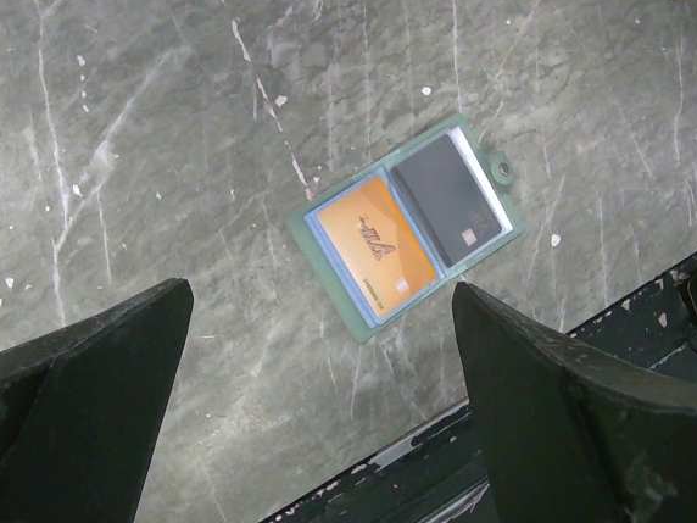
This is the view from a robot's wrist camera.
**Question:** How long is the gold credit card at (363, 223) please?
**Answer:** Around 8.8 cm

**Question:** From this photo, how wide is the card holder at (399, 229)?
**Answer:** Around 10.2 cm

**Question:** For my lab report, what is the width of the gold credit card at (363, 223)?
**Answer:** Around 5.3 cm

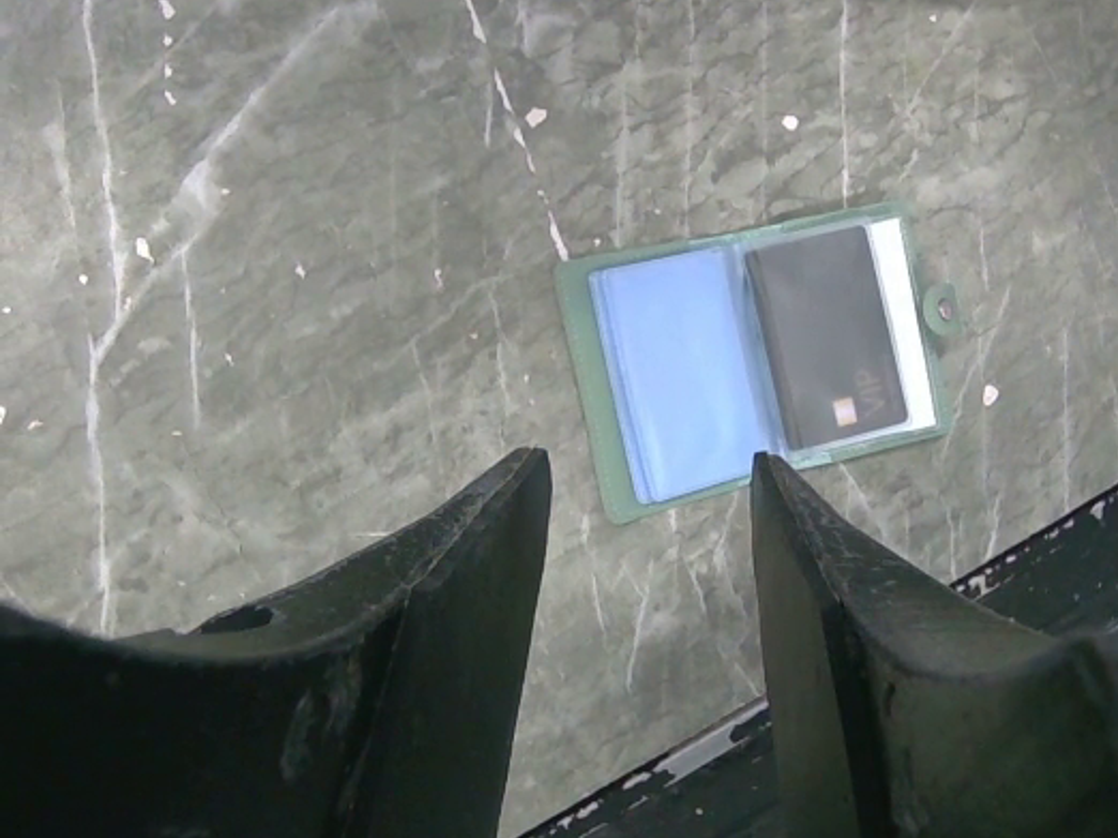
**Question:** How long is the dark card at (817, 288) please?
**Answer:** Around 8.5 cm

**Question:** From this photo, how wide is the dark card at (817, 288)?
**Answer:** Around 5.2 cm

